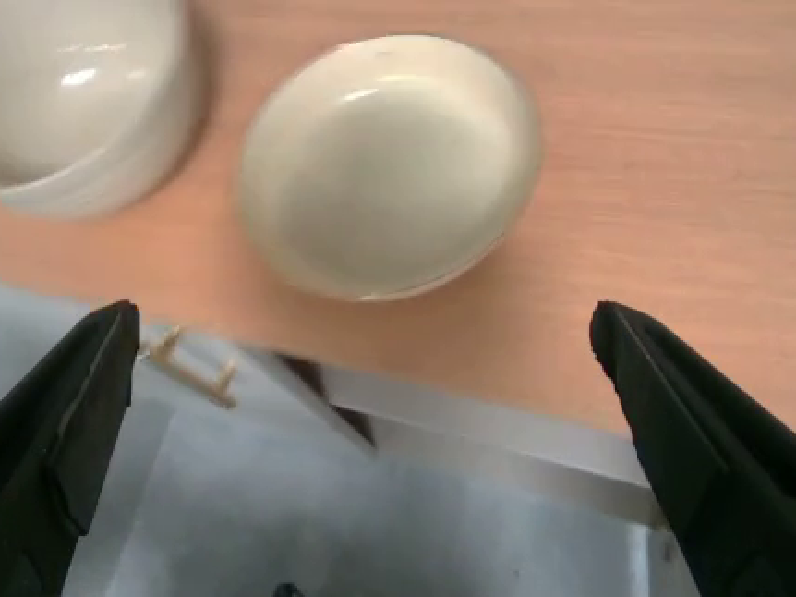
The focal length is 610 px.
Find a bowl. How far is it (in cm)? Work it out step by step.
Position in the image: (390, 159)
Endpoints: (280, 274), (493, 61)
Apparent size = sqrt((493 - 280)**2 + (274 - 61)**2) = 301 px
Actual size ~ 15.1 cm
Depth = focal length * actual size / apparent size = 610 * 15.1 / 301 = 30.6 cm
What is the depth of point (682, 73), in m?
0.309
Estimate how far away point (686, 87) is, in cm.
30.5
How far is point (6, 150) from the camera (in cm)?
34.7
